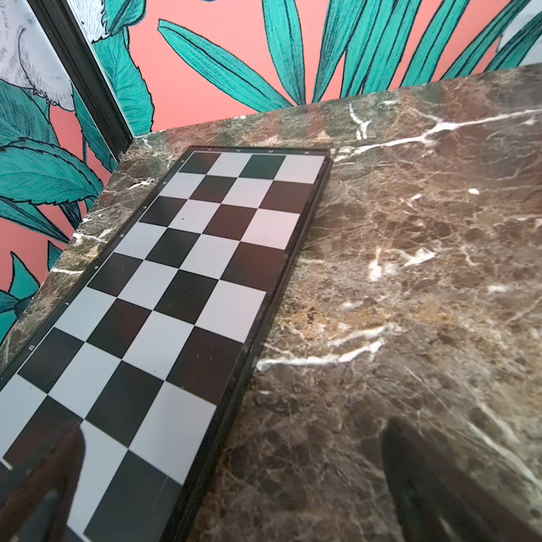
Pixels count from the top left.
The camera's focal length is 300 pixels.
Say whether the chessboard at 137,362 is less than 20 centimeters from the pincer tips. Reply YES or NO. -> YES
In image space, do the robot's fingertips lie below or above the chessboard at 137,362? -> below
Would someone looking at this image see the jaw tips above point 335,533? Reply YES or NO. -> YES
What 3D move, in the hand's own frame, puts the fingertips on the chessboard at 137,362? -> 5.3 centimeters left, 3.8 centimeters down and 6.9 centimeters forward
